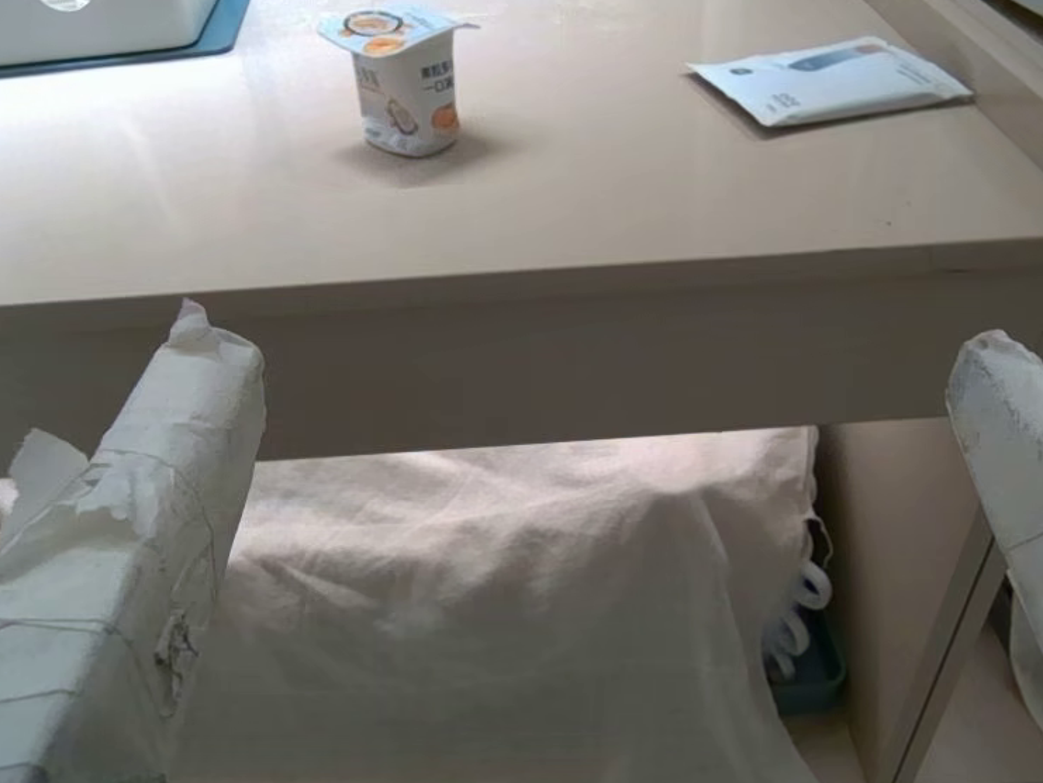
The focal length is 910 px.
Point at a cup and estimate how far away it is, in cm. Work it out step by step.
Pixel: (403, 80)
Endpoints: (386, 152), (390, 5)
Size in the image = sqrt((390 - 386)^2 + (152 - 5)^2) = 147 px
Physical size: about 7.1 cm
Depth = focal length * physical size / size in the image = 910 * 7.1 / 147 = 44.0 cm
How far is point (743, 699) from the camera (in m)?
0.696
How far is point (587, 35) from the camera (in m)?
0.592
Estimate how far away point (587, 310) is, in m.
0.389
